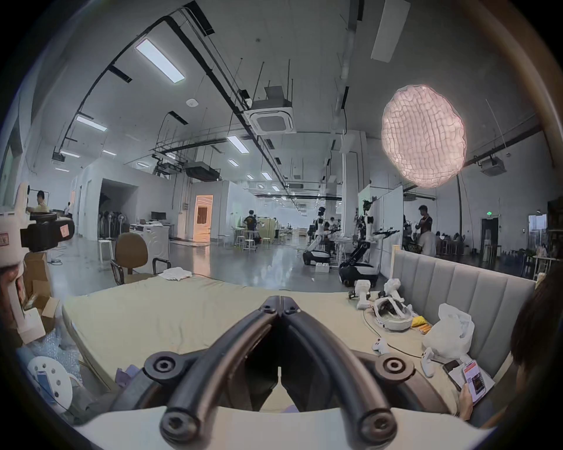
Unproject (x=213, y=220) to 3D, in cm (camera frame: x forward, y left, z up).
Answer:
(732.9, 315.1, 24.0)

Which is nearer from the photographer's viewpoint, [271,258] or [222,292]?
[222,292]

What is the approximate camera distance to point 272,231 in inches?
288.76

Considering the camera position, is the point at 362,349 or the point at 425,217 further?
the point at 425,217

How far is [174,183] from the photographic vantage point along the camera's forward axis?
705.4 centimetres

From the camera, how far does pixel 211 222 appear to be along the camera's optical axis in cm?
740.3

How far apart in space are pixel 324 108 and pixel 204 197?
6507mm

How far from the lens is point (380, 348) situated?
473 millimetres

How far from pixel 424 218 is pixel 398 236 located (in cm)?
182.0

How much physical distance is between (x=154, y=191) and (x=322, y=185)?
7.975 m

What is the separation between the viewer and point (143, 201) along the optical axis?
18.185 feet

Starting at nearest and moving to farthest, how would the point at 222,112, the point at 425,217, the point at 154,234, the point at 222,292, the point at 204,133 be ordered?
the point at 222,292, the point at 154,234, the point at 425,217, the point at 222,112, the point at 204,133

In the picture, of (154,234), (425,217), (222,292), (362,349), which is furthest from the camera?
(425,217)

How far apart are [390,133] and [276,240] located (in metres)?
6.560

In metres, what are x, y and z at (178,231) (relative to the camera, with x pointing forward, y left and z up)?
(6.849, 4.805, -0.293)

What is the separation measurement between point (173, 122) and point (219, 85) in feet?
15.543

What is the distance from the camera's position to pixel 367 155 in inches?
227.15

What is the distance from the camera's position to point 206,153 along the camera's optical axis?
685.0 centimetres

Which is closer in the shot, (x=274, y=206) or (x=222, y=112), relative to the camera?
(x=222, y=112)

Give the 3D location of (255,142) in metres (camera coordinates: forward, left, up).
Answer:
(4.800, 0.808, 2.610)

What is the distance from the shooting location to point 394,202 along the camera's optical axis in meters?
2.689

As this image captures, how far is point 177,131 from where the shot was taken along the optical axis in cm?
586.9

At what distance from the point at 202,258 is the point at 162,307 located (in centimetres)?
395.6
